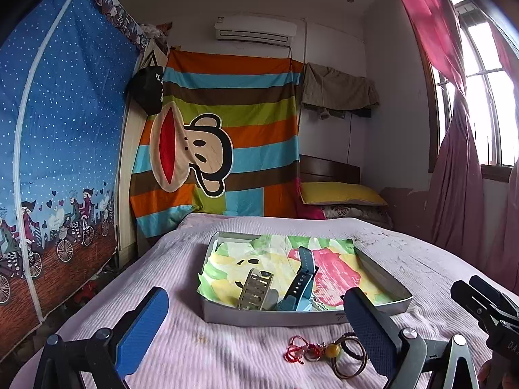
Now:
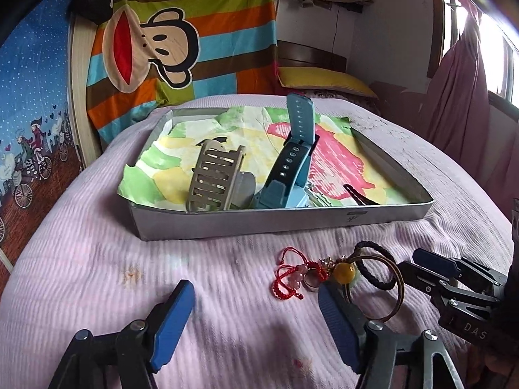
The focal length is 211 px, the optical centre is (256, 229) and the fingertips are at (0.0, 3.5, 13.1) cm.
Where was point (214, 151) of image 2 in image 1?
[255, 276]
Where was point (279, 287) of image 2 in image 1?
[288, 356]
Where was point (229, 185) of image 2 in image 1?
[264, 297]
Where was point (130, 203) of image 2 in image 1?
[204, 299]
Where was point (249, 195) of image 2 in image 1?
[273, 303]
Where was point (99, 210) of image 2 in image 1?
[176, 297]
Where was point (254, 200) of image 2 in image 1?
[276, 306]
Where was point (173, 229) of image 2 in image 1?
[227, 318]
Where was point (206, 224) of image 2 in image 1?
[247, 318]
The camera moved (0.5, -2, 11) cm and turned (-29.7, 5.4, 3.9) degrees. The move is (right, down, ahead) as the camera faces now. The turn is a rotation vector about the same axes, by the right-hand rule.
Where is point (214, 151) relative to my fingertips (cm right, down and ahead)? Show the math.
Same point in image 1: (255, 276)
Lens distortion: too large to triangulate
Depth: about 14.2 cm
Right of the camera: about -3.0 cm
Down from the camera: about -5.6 cm
From the fingertips = (right, down, depth) - fingertips = (-3.0, -5.6, 14.2) - (0.0, 3.5, 13.1) = (-3.0, -9.1, 1.1) cm
If I closed now, would that point be between the fingertips? no
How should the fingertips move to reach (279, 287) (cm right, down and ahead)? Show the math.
Same point in image 1: (288, 356)
Lens distortion: too large to triangulate
Depth: about 14.4 cm
Right of the camera = (x - centre x) * depth / focal length = (279 - 256) * 14.4 / 211 = 1.6 cm
Down from the camera = (y - centre y) * depth / focal length = (287 - 229) * 14.4 / 211 = 4.0 cm
From the fingertips = (right, down, depth) - fingertips = (1.6, 4.0, 14.4) - (0.0, 3.5, 13.1) = (1.6, 0.5, 1.3) cm
If I closed now, would that point be between the fingertips? maybe
